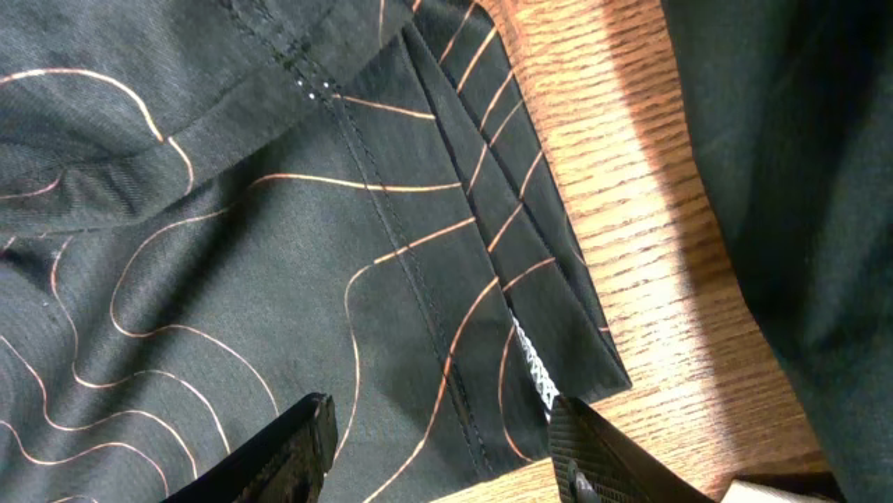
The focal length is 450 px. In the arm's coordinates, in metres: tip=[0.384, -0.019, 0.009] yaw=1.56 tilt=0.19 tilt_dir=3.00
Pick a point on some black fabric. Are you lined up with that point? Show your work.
Black fabric: pixel (786, 60)
Going straight down, the gripper lands at: (440, 373)
Gap right in the picture ≈ 0.062 m
Gap up in the picture ≈ 0.071 m
Picture right, in the arm's axes = (cos(yaw), sin(yaw)) = (cos(1.56), sin(1.56)) = (0.011, 1.000)
Picture up, in the arm's axes = (-sin(yaw), cos(yaw)) = (-1.000, 0.011)
Move = gap right × picture right + gap up × picture up = 0.062 × (0.011, 1.000) + 0.071 × (-1.000, 0.011) = (-0.070, 0.063) m
Target = tip + move = (0.384, -0.019) + (-0.070, 0.063) = (0.314, 0.044) m
Length of the move = √((-0.070)² + 0.063²) = 0.094 m
Lined up (within 0.02 m)? 0.094 ≥ 0.02, so no
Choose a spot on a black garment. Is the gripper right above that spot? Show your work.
Black garment: pixel (265, 256)
Going straight down, the gripper lands at: (440, 373)
Gap right in the picture ≈ -0.039 m
Gap up in the picture ≈ 0.031 m
Picture right, in the arm's axes = (cos(yaw), sin(yaw)) = (cos(1.56), sin(1.56)) = (0.011, 1.000)
Picture up, in the arm's axes = (-sin(yaw), cos(yaw)) = (-1.000, 0.011)
Move = gap right × picture right + gap up × picture up = -0.039 × (0.011, 1.000) + 0.031 × (-1.000, 0.011) = (-0.031, -0.039) m
Target = tip + move = (0.384, -0.019) + (-0.031, -0.039) = (0.353, -0.058) m
Length of the move = √((-0.031)² + (-0.039)²) = 0.050 m
Lined up (within 0.02 m)? 0.050 ≥ 0.02, so no
